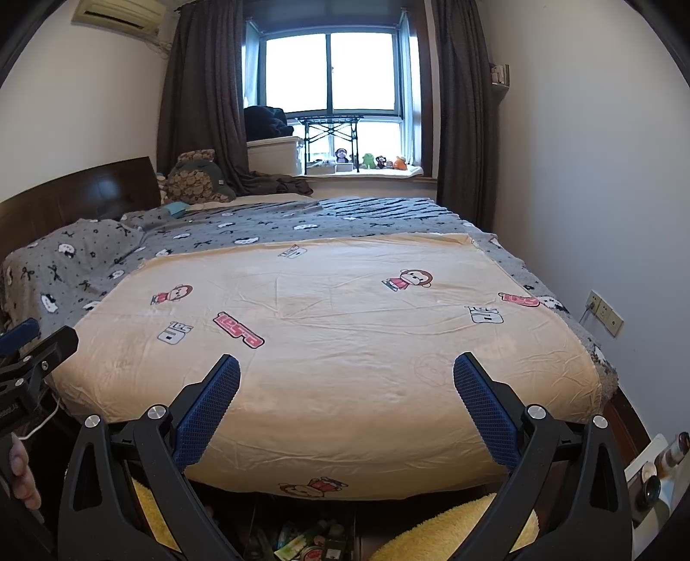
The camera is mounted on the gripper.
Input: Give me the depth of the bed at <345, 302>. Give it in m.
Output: It's 0.53 meters away.
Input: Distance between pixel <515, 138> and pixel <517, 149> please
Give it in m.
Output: That's roughly 0.09 meters.
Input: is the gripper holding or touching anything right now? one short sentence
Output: No, the jaws are open with nothing held between them.
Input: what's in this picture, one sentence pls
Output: A bedroom seen from behind two gripper jaws, with a large bed covered by a peach cartoon-print blanket, and a window with dark curtains at the back.
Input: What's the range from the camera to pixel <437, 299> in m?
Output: Its depth is about 0.52 meters.
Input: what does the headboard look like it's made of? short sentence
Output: It looks like dark, polished wood.
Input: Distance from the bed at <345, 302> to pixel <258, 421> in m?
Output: It comes to 0.29 meters.
